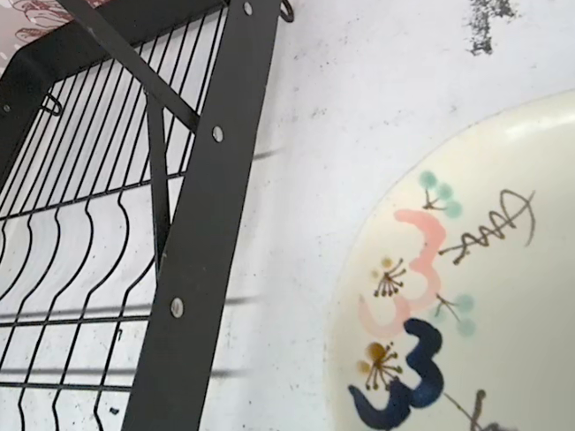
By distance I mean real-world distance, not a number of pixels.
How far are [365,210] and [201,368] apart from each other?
111mm

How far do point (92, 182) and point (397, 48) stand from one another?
0.788 ft

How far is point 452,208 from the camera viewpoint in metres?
0.287

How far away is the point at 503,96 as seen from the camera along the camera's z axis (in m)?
0.313

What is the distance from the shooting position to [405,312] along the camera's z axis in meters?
0.278

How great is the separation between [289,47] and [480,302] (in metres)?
0.223

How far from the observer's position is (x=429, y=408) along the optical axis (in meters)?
0.258

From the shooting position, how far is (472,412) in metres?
0.251

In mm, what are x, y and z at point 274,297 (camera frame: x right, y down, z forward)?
(-10, 38, 327)

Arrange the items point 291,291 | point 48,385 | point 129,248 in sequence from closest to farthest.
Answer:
point 291,291
point 48,385
point 129,248

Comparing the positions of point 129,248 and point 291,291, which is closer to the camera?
point 291,291

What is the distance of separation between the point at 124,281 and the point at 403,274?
18.0 cm

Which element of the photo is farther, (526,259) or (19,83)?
(19,83)

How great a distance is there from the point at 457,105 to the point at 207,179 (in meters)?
0.134

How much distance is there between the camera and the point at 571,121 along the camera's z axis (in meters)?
0.271

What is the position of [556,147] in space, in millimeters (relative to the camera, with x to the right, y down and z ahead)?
(109, -29, 273)

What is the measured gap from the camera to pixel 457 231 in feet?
0.929

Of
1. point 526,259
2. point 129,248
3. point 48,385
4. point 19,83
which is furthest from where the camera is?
point 19,83

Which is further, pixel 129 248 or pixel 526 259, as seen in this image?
pixel 129 248

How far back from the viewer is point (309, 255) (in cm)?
32.9

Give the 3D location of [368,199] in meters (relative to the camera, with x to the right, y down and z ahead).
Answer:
(0.040, -0.010, 0.326)

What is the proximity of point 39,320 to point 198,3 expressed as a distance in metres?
0.250

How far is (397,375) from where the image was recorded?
0.267 meters
